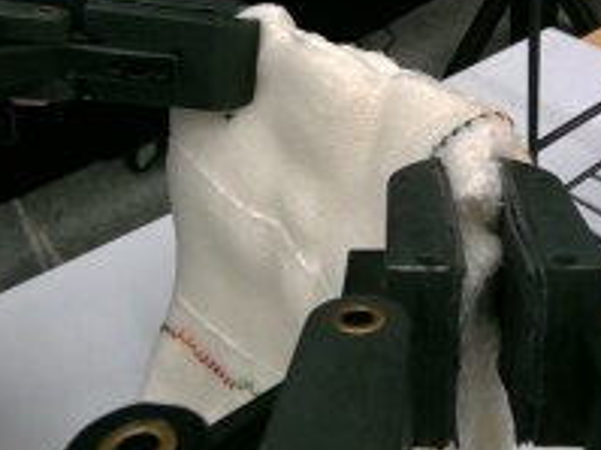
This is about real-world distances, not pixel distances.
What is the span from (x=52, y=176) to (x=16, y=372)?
1210 mm

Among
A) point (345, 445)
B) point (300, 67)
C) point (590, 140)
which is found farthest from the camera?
point (590, 140)

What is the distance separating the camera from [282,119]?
0.163 m

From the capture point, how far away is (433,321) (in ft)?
0.220

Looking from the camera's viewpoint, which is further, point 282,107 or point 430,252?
point 282,107

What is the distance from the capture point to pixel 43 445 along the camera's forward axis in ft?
0.922

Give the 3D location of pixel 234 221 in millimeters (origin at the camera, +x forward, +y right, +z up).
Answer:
(174, -16, 1)

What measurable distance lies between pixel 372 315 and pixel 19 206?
5.225 feet

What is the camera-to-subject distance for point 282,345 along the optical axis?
0.168 m

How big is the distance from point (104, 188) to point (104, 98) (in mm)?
1418

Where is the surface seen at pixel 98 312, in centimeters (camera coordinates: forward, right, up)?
(32.8, -9.1, -4.0)

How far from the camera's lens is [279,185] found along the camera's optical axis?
0.544 ft

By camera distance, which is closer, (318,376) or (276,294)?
(318,376)

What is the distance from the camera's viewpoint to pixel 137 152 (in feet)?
5.035

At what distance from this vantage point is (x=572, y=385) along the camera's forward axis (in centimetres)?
7.1

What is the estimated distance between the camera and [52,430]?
11.24 inches

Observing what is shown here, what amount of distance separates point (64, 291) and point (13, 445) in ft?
0.260

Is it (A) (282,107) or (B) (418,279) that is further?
(A) (282,107)

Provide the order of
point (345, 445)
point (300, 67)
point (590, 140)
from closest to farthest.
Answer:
point (345, 445)
point (300, 67)
point (590, 140)

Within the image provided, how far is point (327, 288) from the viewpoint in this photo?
152mm

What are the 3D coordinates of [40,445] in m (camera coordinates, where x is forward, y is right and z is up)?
(0.281, -0.098, -0.084)

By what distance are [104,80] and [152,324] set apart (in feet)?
0.572
